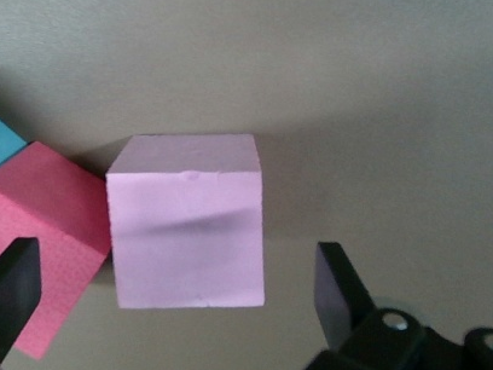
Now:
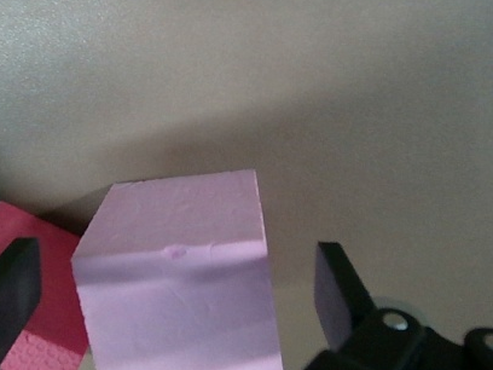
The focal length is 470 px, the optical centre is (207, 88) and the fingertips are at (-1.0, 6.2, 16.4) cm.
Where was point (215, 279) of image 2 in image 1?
[219, 197]
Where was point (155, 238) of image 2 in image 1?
[173, 167]
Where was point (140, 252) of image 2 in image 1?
[163, 173]
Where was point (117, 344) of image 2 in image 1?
[135, 247]
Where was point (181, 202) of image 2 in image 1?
[193, 148]
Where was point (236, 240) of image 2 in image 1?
[238, 170]
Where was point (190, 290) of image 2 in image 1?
[198, 205]
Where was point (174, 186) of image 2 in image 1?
[185, 139]
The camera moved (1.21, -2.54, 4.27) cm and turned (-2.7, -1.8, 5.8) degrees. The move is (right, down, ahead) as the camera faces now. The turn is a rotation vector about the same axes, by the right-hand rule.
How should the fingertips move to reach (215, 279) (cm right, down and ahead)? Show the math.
Same point in image 1: (219, 197)
Lens distortion: small
Without the rotation = (219, 197) rotated by (2.7, 1.8, -5.8) degrees = (243, 172)
Disparity in y = 172 − 279 = -107 px
Pixels from centre = 172 − 88 = 84 px
Depth = (focal length × move down − pixels from centre × move ahead) ÷ disparity = (470 × (-2.54) − 84 × 4.27) ÷ (-107) = (-1193.8 − 358.68) ÷ (-107) = -1552.48 ÷ (-107) = 14.5 cm
Right of the camera = (x − centre x) × depth ÷ focal length = (215 − 207) × 14.5 ÷ 470 = 0.2 cm
Down from the camera = (y − centre y) × depth ÷ focal length = (279 − 88) × 14.5 ÷ 470 = 5.9 cm
From the fingertips = (right, down, depth) − fingertips = (0.2, 5.9, 14.5) − (-1.0, 6.2, 16.4) = (1.2, -0.3, -1.9) cm
Would the fingertips close on that exact spot? yes
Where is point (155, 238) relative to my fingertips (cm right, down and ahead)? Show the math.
Same point in image 1: (173, 167)
Lens distortion: small
Without the rotation = (173, 167) rotated by (2.7, 1.8, -5.8) degrees = (195, 147)
Disparity in y = 147 − 238 = -91 px
Pixels from centre = 147 − 88 = 59 px
Depth = (focal length × move down − pixels from centre × move ahead) ÷ disparity = (470 × (-2.54) − 59 × 4.27) ÷ (-91) = (-1193.8 − 251.93) ÷ (-91) = -1445.73 ÷ (-91) = 15.9 cm
Right of the camera = (x − centre x) × depth ÷ focal length = (155 − 207) × 15.9 ÷ 470 = -1.8 cm
Down from the camera = (y − centre y) × depth ÷ focal length = (238 − 88) × 15.9 ÷ 470 = 5.1 cm
From the fingertips = (right, down, depth) − fingertips = (-1.8, 5.1, 15.9) − (-1.0, 6.2, 16.4) = (-0.8, -1.1, -0.5) cm
Would the fingertips close on that exact spot? maybe
